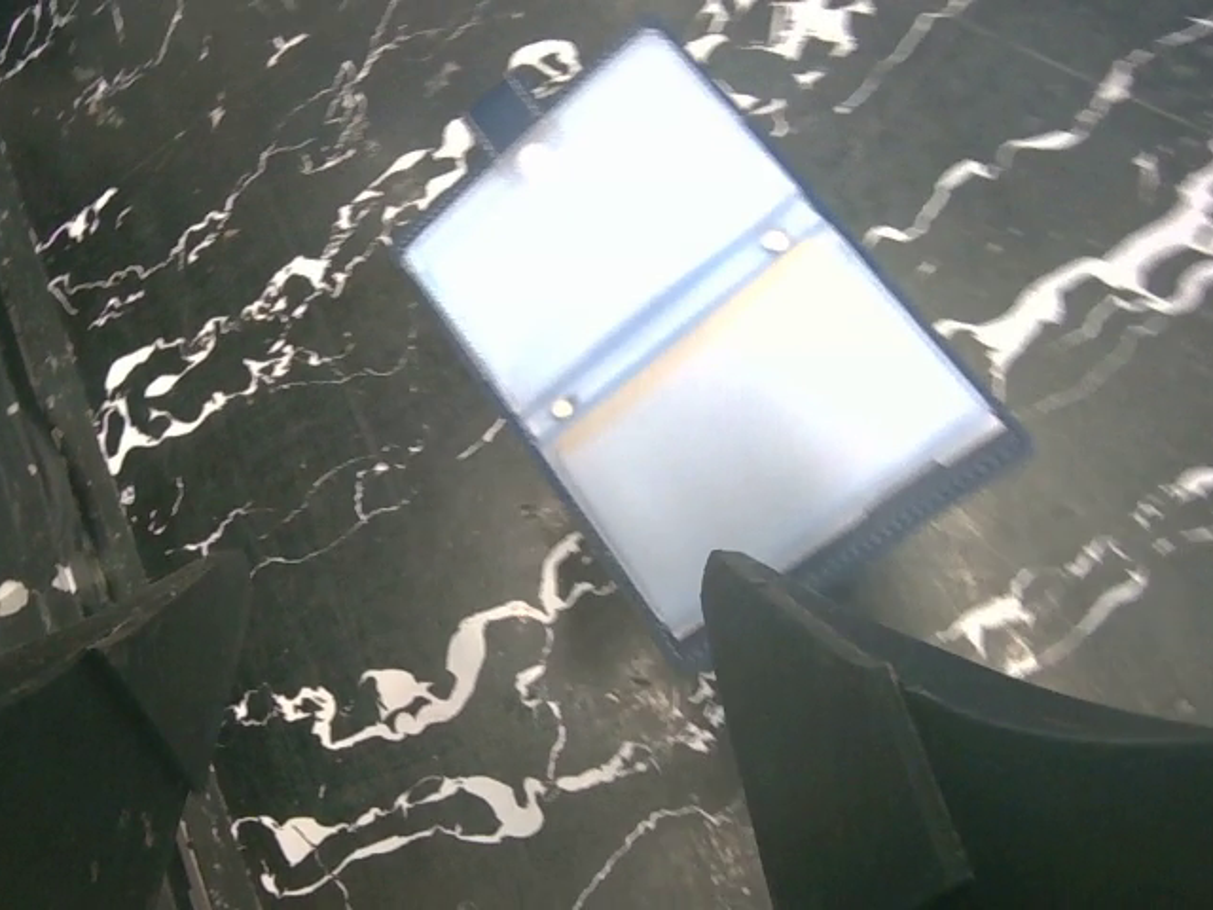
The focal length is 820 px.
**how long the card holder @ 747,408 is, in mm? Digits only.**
153

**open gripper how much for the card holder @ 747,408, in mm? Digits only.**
98

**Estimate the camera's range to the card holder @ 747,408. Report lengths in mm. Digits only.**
211

